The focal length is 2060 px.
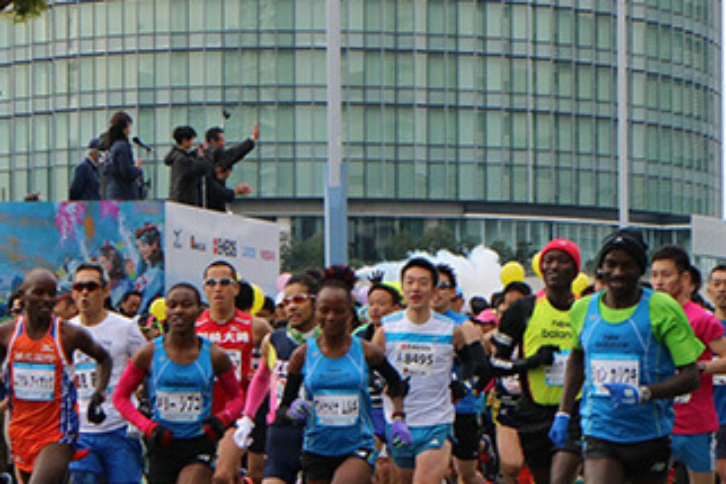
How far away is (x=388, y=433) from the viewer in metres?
10.4

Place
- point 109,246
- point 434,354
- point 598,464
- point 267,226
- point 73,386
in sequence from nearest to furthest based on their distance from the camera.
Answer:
point 598,464
point 73,386
point 434,354
point 109,246
point 267,226

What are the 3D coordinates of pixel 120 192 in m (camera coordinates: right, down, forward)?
(-2.45, -0.50, 20.74)

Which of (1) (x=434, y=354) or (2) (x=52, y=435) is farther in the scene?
(1) (x=434, y=354)

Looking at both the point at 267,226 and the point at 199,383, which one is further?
the point at 267,226

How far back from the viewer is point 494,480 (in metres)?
22.3

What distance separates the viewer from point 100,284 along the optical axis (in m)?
11.1

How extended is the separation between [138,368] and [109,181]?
36.7 ft

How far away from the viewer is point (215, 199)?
23.0 meters

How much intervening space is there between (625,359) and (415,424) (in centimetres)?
412

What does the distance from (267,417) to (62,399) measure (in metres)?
1.47

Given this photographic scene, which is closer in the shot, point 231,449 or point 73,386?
point 73,386

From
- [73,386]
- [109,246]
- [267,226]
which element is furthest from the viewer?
[267,226]

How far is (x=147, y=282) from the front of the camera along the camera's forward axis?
19.7 metres

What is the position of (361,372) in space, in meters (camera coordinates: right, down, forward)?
(-0.01, 0.63, 9.84)

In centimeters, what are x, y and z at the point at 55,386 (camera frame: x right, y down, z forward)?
(-156, 73, 1038)

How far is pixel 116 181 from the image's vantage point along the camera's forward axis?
2074cm

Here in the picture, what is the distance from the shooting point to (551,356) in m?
11.9

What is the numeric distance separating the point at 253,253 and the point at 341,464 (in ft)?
43.8

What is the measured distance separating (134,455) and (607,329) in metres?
3.23

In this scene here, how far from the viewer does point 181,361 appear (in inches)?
386

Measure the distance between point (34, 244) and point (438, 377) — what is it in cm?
868

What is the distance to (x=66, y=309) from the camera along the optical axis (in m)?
13.7
